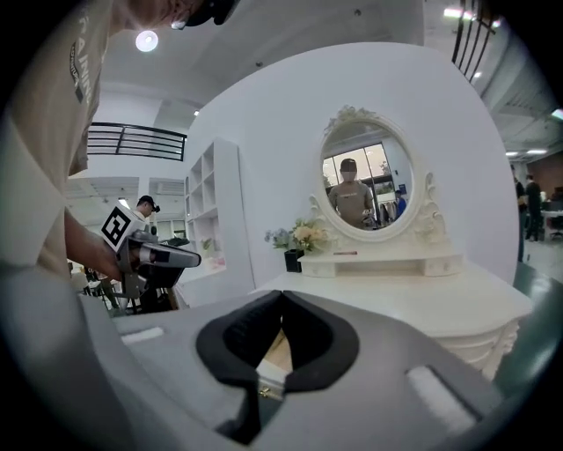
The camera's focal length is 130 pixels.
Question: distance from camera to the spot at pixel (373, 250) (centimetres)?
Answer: ~55.4 centimetres.

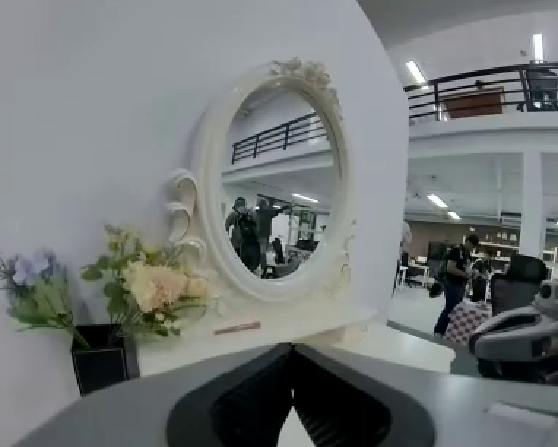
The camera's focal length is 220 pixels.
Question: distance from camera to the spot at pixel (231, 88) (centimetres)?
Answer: ~47.5 centimetres.

